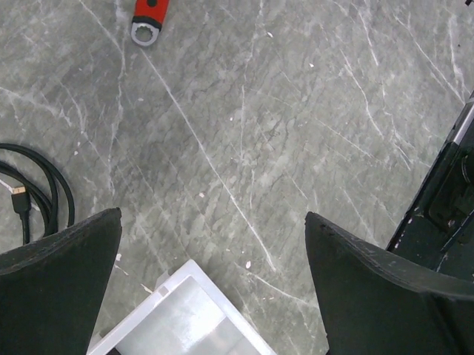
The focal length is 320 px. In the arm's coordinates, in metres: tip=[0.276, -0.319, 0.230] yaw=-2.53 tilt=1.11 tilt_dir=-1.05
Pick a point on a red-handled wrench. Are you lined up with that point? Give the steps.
Red-handled wrench: at (152, 20)
Where the gripper would land if lowered straight down: (185, 235)
Error right in the image ≈ -0.049 m
Error up in the image ≈ 0.248 m
Image right, in the arm's axes = (cos(yaw), sin(yaw)) = (cos(-2.53), sin(-2.53)) = (-0.819, -0.574)
Image up, in the arm's axes = (-sin(yaw), cos(yaw)) = (0.574, -0.819)
Move = error right * image right + error up * image up = -0.049 * (-0.819, -0.574) + 0.248 * (0.574, -0.819) = (0.182, -0.175) m
New position = tip + move = (0.276, -0.319) + (0.182, -0.175) = (0.458, -0.494) m
Distance to move = sqrt(0.182^2 + (-0.175)^2) = 0.252 m
Lined up (within 0.02 m)? 0.252 >= 0.02, so no
